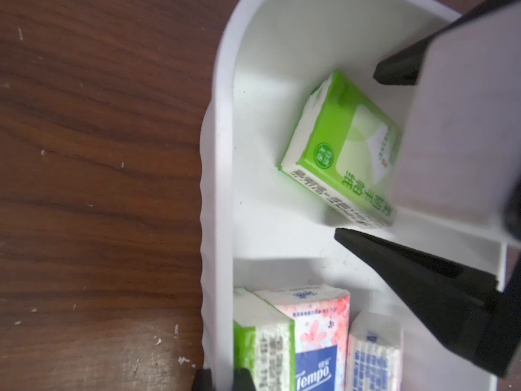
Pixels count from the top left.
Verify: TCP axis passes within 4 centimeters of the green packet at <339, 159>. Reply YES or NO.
NO
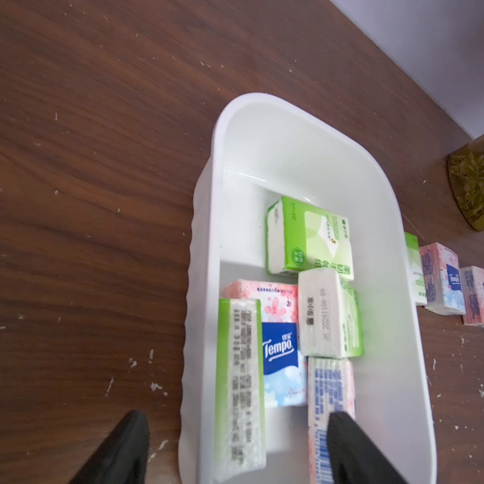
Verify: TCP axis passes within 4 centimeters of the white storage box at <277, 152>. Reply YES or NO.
NO
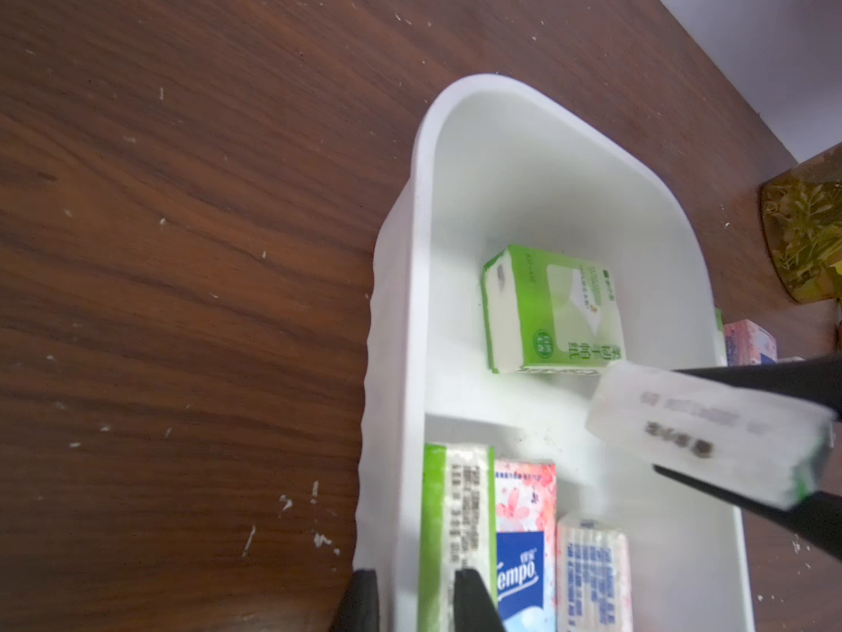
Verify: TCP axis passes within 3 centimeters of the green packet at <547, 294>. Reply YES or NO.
NO
